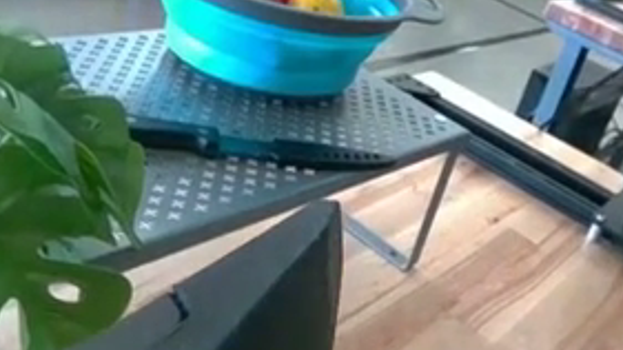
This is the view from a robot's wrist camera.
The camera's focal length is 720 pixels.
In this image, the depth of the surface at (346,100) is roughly 54 centimeters.
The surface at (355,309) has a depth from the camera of 55 centimeters.
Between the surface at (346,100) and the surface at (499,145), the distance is 37 centimeters.
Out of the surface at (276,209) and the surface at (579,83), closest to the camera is the surface at (276,209).
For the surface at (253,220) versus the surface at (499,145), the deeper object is the surface at (499,145).
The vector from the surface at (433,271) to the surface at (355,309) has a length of 9 centimeters.
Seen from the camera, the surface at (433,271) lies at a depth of 61 centimeters.
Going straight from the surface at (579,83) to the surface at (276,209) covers 167 centimeters.
